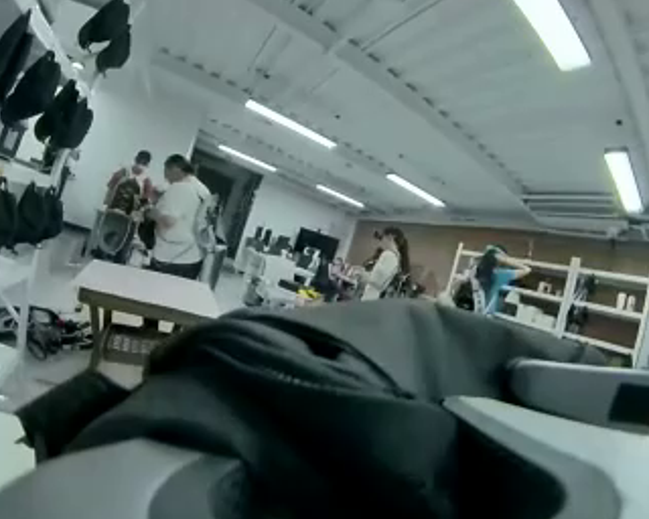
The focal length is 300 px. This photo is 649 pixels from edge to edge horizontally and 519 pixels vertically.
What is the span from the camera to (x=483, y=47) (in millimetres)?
1785

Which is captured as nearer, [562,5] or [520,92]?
[562,5]

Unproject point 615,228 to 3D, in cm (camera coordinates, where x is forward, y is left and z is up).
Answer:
(278.7, -365.1, 38.5)

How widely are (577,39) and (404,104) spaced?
178.5 centimetres

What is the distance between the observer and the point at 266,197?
17.847 ft

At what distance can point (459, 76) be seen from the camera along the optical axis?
222.2 cm

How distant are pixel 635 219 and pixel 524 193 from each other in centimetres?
159.1

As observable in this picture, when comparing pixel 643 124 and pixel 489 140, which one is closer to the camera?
pixel 643 124

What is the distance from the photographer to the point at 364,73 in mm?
2449

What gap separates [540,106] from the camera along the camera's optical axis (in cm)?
208.4

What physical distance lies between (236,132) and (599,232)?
575.2 cm

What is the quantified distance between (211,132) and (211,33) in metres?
2.081

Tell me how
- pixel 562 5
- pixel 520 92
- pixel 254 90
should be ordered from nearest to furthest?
pixel 562 5 < pixel 520 92 < pixel 254 90

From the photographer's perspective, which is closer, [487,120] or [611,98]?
[611,98]

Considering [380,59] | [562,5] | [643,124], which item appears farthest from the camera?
[380,59]

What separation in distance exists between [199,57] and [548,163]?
447.0 cm

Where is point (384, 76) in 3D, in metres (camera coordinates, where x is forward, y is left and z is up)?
(2.530, -0.498, 1.709)

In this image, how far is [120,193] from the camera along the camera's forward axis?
10.243 ft

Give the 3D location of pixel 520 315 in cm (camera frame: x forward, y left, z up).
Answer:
(371.6, -272.5, -82.7)

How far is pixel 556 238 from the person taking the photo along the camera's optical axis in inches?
142.96

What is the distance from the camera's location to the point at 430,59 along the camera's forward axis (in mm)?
2175

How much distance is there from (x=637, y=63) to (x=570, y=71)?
60.3 cm

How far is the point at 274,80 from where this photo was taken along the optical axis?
3447 mm
